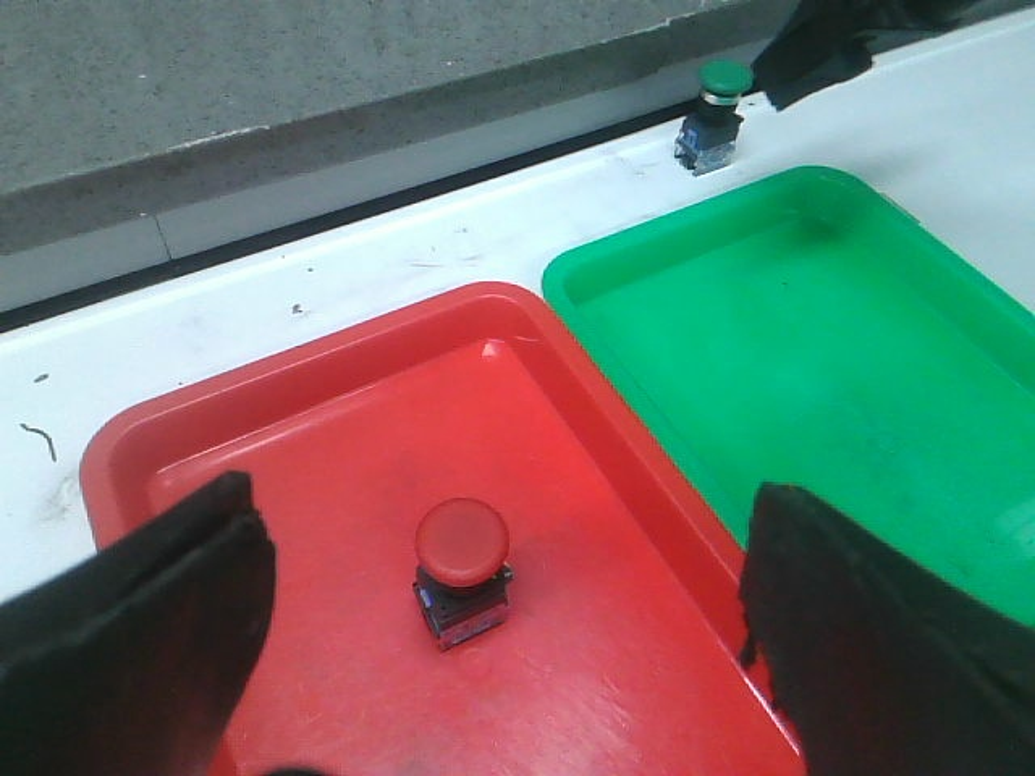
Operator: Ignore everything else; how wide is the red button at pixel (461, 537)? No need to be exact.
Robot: 4 centimetres.
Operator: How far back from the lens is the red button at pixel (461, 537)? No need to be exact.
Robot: 32 centimetres.
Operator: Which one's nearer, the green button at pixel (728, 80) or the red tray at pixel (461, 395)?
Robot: The red tray.
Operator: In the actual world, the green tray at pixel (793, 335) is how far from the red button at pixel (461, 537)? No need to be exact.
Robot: 28 centimetres.
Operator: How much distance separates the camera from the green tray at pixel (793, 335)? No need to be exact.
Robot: 50 centimetres.
